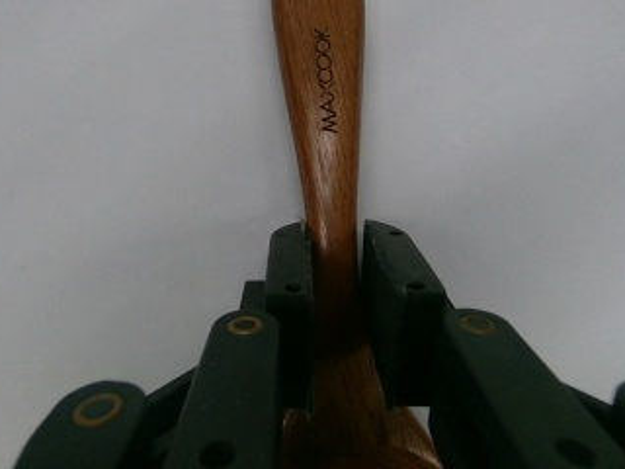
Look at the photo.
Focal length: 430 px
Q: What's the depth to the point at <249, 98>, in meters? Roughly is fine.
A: Approximately 0.11 meters
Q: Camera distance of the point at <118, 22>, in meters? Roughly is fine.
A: Approximately 0.11 meters
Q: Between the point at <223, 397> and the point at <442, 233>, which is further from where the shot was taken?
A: The point at <442, 233>
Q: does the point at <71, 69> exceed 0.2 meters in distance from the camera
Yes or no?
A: No
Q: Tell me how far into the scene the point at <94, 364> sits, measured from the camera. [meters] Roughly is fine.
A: Approximately 0.11 meters
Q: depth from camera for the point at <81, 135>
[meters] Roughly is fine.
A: Approximately 0.11 meters
